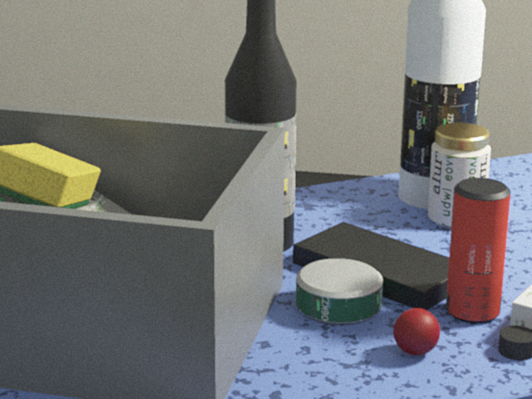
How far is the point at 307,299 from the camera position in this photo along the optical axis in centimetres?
118.5

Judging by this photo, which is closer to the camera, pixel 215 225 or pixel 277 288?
pixel 215 225

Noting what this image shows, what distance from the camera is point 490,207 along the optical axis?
114.0 centimetres

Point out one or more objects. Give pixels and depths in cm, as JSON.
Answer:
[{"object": "jar", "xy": [455, 165], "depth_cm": 136.9}, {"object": "sponge", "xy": [46, 177], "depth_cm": 107.3}]

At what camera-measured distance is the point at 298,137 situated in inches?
150.53

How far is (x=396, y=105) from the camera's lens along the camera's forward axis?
12.232 ft

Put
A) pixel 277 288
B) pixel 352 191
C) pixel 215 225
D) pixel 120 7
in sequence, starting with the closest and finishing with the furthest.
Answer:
pixel 215 225 → pixel 277 288 → pixel 352 191 → pixel 120 7

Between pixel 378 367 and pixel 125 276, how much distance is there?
257 millimetres

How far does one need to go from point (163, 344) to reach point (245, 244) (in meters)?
0.123

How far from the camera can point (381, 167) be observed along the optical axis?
3.809m

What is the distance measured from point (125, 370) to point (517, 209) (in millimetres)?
612

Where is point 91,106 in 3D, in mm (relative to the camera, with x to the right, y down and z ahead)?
(-556, -295, 3914)

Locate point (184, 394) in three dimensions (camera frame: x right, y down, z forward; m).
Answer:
(-0.068, 0.163, 1.029)

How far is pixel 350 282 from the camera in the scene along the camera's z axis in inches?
46.91

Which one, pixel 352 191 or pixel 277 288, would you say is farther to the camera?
pixel 352 191

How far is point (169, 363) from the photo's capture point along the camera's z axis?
1.021 meters

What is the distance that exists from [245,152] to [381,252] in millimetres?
192

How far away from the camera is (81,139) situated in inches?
48.88
